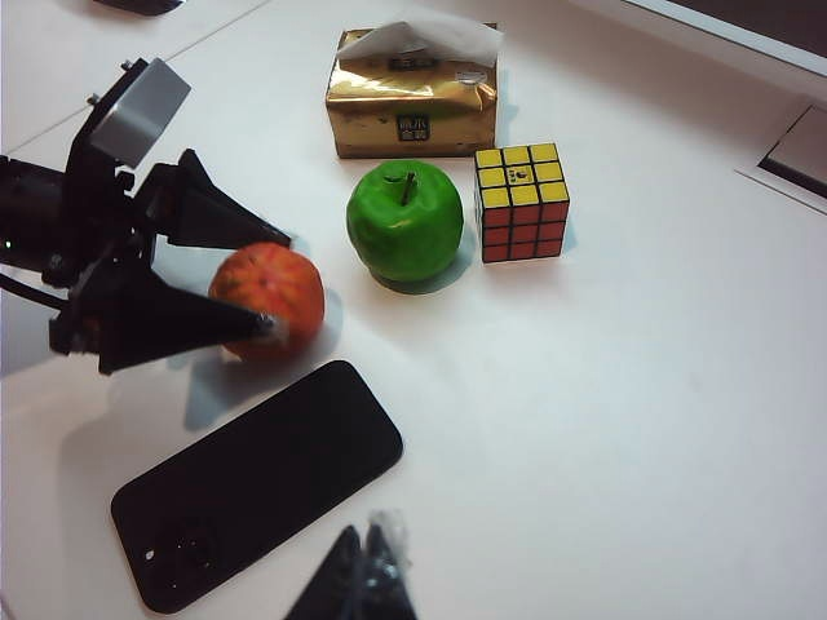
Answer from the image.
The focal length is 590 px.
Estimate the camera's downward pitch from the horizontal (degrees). 57
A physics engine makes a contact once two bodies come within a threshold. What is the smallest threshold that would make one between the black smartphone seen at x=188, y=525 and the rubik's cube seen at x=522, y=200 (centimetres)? 12.3
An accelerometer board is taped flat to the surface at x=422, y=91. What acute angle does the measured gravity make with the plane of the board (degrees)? 79
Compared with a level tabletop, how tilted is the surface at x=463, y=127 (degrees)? 90
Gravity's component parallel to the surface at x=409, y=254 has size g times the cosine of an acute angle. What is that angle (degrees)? 13
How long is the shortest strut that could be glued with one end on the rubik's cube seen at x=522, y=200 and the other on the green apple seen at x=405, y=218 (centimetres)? 1.1
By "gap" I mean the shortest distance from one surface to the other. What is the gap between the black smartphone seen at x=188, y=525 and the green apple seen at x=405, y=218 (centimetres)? 6.1
